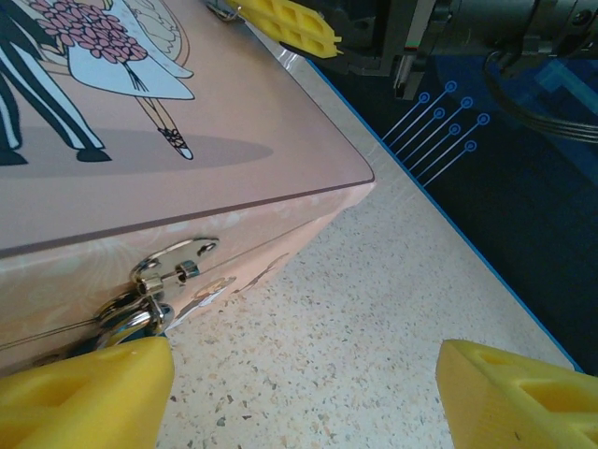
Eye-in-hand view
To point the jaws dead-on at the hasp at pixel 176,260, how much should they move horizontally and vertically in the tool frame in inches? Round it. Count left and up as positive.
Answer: (1, 1)
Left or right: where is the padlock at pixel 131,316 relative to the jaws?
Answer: left
